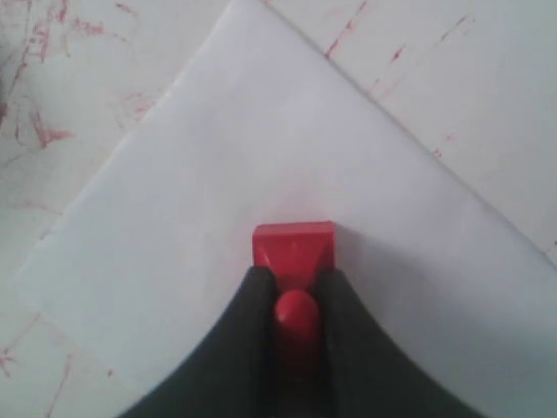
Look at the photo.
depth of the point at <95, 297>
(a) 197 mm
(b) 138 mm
b

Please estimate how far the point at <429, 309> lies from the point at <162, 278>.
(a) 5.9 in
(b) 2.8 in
b

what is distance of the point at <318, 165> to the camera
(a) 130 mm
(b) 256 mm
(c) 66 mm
a

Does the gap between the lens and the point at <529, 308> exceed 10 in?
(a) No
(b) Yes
a

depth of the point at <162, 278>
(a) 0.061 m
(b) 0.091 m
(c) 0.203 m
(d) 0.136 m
d

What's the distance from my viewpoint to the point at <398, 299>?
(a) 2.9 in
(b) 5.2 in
b

